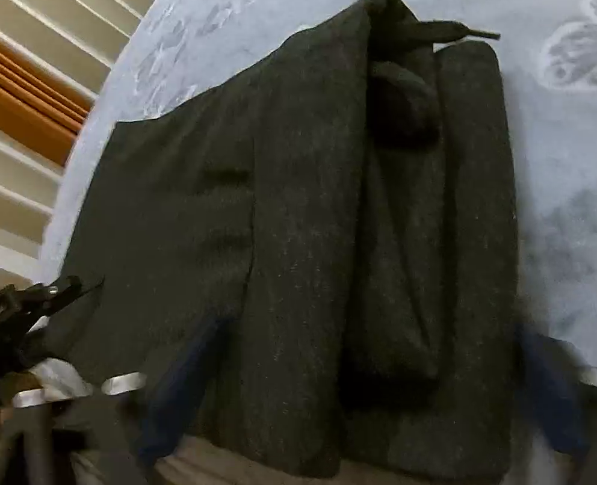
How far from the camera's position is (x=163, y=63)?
0.39m

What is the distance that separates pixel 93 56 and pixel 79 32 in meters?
0.14

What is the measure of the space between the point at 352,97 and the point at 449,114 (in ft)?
0.12

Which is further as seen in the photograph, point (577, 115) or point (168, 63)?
point (168, 63)

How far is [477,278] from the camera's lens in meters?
0.09

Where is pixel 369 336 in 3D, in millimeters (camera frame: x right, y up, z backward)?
(19, -26, -97)

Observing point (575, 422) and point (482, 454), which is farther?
point (482, 454)

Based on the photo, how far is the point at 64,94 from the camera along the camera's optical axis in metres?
1.10

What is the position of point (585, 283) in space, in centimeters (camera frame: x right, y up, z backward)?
(7.8, -1.4, -7.9)

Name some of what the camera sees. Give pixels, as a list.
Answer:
- pants (312, 234)

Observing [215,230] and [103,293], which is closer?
[215,230]

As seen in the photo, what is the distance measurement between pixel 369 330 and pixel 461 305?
0.03 m

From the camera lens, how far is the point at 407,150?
4.50 inches

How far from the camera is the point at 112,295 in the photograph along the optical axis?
0.697 ft

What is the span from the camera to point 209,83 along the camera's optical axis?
270 millimetres

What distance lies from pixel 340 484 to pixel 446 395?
54mm

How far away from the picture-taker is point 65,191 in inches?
20.25

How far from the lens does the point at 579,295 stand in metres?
0.08
